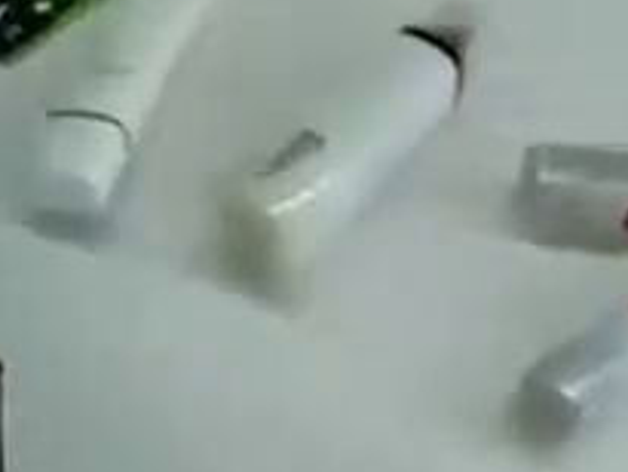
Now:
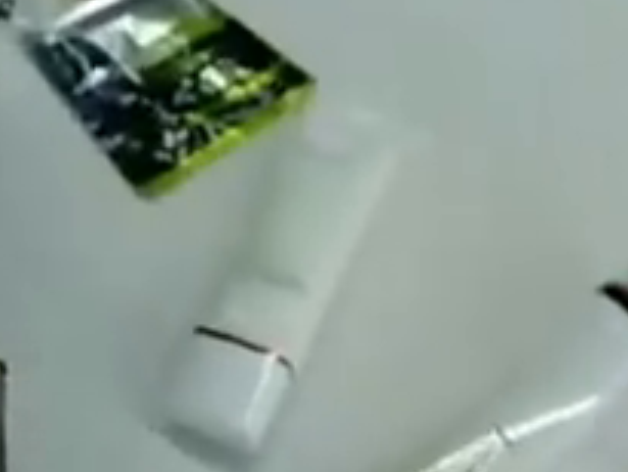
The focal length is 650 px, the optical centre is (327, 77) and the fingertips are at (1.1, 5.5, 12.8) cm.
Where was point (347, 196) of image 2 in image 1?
[174, 9]
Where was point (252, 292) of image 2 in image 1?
[93, 84]
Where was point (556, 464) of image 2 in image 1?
[381, 178]
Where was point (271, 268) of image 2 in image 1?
[107, 65]
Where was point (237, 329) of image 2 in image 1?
[79, 107]
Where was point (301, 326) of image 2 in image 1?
[137, 101]
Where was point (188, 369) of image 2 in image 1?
[42, 150]
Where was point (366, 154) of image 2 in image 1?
out of view
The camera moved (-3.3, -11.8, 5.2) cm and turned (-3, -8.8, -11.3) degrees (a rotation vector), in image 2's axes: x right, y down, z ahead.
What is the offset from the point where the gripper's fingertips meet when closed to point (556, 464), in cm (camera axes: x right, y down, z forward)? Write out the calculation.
In image 1: (381, 178)
Lens distortion: too large to triangulate
Estimated depth ≈ 20.4 cm
Right of the camera ≈ 8.7 cm
Down from the camera ≈ 14.7 cm
Offset = (right, down, depth) - fingertips = (8.7, 14.7, 20.4) - (1.1, 5.5, 12.8) = (7.6, 9.2, 7.6) cm
Would closing now pinch that exact spot? no
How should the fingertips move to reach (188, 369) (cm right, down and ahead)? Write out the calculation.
In image 1: (42, 150)
Lens distortion: too large to triangulate
Estimated depth ≈ 22.8 cm
Right of the camera ≈ -5.4 cm
Down from the camera ≈ 11.2 cm
Offset = (right, down, depth) - fingertips = (-5.4, 11.2, 22.8) - (1.1, 5.5, 12.8) = (-6.5, 5.7, 10.0) cm
Would closing now pinch that exact spot? no
